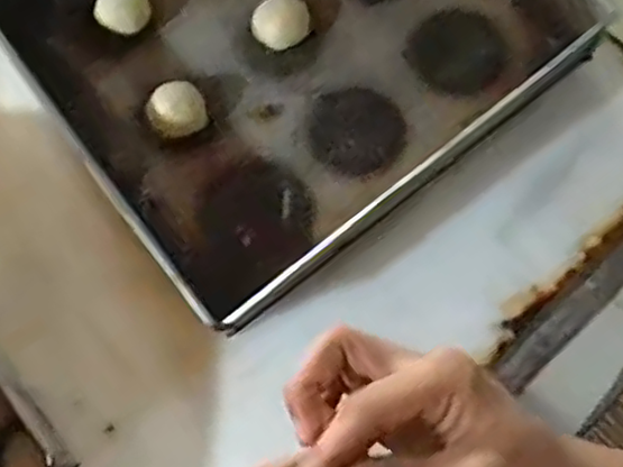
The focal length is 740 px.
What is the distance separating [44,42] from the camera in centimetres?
66.8

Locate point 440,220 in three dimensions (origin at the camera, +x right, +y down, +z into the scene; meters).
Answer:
(0.107, -0.011, 0.611)

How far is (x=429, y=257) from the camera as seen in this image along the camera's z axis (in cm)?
60.7

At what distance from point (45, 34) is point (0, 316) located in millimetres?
258

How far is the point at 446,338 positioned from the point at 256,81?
0.943 ft

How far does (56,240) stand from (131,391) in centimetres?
13.9

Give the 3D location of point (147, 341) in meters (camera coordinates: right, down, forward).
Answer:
(-0.134, 0.088, 0.613)

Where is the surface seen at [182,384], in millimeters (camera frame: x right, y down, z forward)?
(-104, 121, 605)

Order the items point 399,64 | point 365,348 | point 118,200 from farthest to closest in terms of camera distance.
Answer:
point 399,64
point 118,200
point 365,348

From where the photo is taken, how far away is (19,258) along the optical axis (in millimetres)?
610

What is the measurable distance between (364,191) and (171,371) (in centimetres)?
21.7

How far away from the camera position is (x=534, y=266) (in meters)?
0.619

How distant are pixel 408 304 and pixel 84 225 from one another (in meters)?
0.277

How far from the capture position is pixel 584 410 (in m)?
1.458

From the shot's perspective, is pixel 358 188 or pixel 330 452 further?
pixel 358 188

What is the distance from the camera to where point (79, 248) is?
61.9 centimetres

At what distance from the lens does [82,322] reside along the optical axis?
610 millimetres

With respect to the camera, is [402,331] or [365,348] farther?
[402,331]

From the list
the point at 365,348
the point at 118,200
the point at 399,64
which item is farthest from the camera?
the point at 399,64

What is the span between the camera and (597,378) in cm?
148.1

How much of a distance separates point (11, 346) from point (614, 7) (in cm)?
188.4

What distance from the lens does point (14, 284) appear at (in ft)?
1.985
